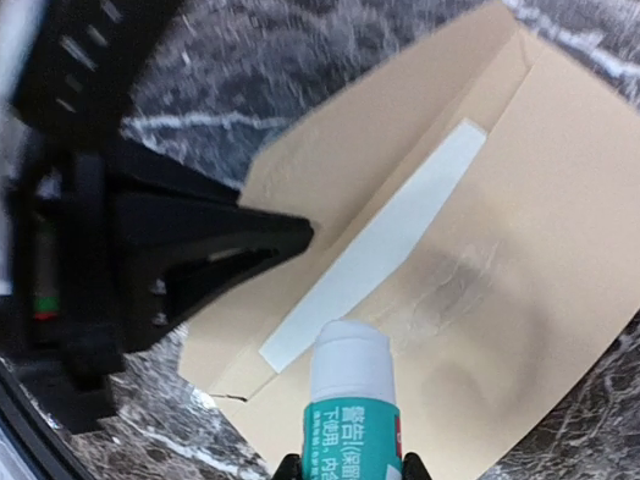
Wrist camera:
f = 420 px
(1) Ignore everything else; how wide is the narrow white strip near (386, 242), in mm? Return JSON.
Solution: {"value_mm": 20}
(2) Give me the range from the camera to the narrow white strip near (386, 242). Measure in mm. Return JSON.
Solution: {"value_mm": 164}
